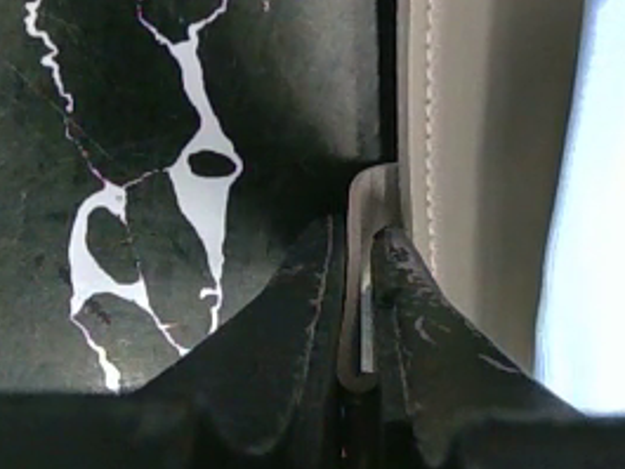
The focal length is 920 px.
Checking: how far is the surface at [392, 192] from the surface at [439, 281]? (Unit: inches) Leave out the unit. 1.5
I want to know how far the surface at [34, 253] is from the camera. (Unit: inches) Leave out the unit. 5.5
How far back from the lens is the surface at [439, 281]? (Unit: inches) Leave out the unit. 4.5
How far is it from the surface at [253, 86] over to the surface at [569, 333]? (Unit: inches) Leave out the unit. 2.6
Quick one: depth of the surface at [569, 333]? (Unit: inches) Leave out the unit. 6.0
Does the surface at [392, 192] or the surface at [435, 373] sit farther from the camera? surface at [392, 192]
